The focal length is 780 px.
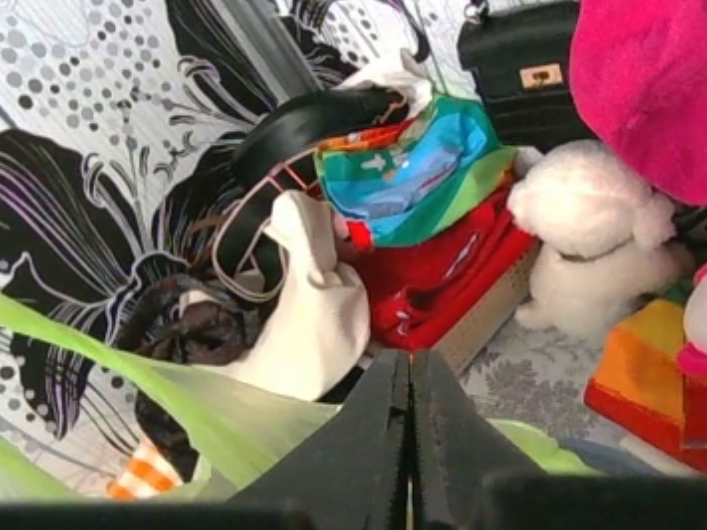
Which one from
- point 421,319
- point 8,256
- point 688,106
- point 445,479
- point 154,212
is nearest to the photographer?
point 445,479

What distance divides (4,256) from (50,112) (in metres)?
0.158

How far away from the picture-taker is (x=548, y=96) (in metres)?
0.686

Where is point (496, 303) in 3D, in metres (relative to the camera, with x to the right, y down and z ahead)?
(0.151, 0.041, 0.805)

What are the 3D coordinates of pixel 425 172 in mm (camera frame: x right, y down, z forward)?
(79, -100, 838)

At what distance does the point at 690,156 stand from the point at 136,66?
2.037 feet

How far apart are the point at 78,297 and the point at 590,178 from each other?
0.577 meters

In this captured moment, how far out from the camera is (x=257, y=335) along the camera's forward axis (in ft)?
2.920

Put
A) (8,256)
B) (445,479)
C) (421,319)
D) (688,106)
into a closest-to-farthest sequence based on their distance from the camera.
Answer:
(445,479)
(688,106)
(421,319)
(8,256)

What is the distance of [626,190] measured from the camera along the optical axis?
2.219ft

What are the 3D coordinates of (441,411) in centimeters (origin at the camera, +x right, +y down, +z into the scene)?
(1.2, 2.0, 10.6)

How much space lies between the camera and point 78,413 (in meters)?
0.920

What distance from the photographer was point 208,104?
3.205 feet

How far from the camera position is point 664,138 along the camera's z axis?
54.5cm

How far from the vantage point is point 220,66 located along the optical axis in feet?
3.213

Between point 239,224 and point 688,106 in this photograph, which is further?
point 239,224

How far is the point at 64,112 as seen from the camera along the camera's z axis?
85.1 cm

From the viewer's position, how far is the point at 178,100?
946 millimetres

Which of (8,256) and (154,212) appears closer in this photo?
(8,256)

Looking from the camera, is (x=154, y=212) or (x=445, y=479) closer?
(x=445, y=479)

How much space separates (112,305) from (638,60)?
66.2 cm

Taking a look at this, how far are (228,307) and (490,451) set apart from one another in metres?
0.811

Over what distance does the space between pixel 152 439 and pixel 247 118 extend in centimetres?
42.1
